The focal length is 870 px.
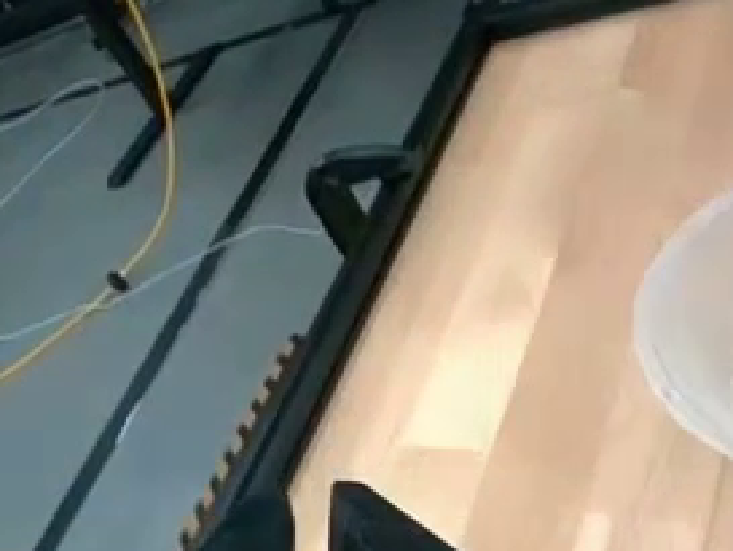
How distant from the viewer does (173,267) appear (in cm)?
237.8

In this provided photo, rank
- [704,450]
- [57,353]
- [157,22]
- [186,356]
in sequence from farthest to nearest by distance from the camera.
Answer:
[157,22] > [57,353] > [186,356] > [704,450]

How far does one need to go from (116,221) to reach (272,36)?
920 millimetres

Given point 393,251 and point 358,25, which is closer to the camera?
point 393,251

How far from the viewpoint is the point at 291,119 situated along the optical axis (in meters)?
2.669

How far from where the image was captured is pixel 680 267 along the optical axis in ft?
1.227

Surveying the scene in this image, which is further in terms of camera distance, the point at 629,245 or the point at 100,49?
the point at 100,49

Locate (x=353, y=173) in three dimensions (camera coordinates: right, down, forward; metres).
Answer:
(-0.011, -0.065, 0.576)

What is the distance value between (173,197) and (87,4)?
0.682 metres

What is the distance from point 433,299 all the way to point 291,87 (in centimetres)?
241.8

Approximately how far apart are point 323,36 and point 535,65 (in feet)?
8.059

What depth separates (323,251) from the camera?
2104 millimetres

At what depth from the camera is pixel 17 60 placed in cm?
469.0

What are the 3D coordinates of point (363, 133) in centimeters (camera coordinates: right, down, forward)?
(-1.9, -37.6, 240.3)

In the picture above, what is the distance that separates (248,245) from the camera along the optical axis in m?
2.283

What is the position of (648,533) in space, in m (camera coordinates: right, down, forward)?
(0.107, 0.100, 0.347)

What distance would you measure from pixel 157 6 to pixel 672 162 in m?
3.953

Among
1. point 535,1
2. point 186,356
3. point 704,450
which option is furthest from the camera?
point 186,356

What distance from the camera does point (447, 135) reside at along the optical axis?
598mm

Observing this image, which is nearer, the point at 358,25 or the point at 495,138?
the point at 495,138

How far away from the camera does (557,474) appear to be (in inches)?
15.08

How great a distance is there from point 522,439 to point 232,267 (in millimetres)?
1890

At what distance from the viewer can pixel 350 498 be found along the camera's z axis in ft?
0.327
